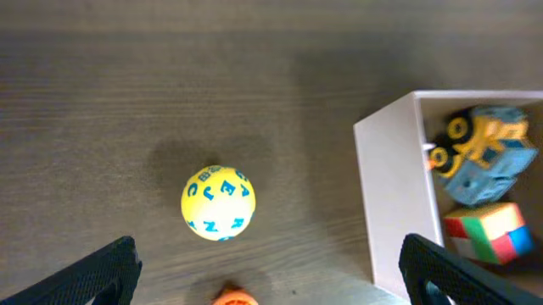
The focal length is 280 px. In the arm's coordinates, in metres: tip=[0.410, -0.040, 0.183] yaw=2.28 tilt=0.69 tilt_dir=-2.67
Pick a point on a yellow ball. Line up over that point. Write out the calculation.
Yellow ball: at (217, 198)
Spot straight below the gripper: (239, 227)
Gap right in the image ≈ -0.019 m
Gap up in the image ≈ 0.023 m
Image right, in the arm's axes = (cos(yaw), sin(yaw)) = (cos(2.28), sin(2.28)) = (-0.651, 0.759)
Image up, in the arm's axes = (-sin(yaw), cos(yaw)) = (-0.759, -0.651)
Move = gap right * image right + gap up * image up = -0.019 * (-0.651, 0.759) + 0.023 * (-0.759, -0.651) = (-0.005, -0.029) m
New position = tip + move = (0.410, -0.040) + (-0.005, -0.029) = (0.405, -0.069) m
Distance to move = sqrt((-0.005)^2 + (-0.029)^2) = 0.029 m
Lined up already (within 0.02 m)? 0.029 >= 0.02, so no
